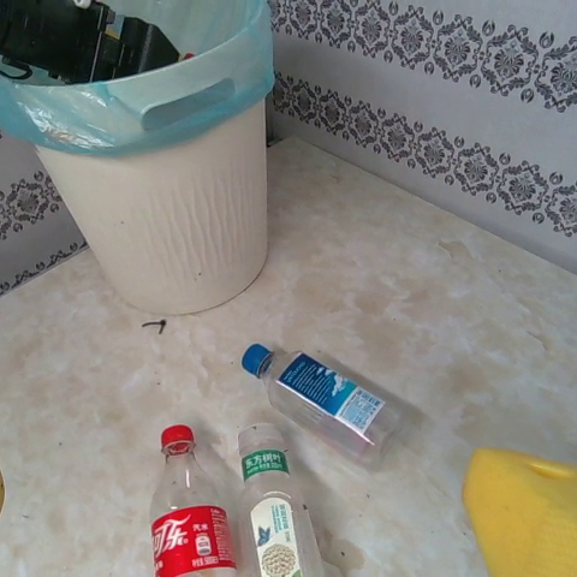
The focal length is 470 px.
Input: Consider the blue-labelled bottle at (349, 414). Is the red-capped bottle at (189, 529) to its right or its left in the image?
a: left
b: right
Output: a
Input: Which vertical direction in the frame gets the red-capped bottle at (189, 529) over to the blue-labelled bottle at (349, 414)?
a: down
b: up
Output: b
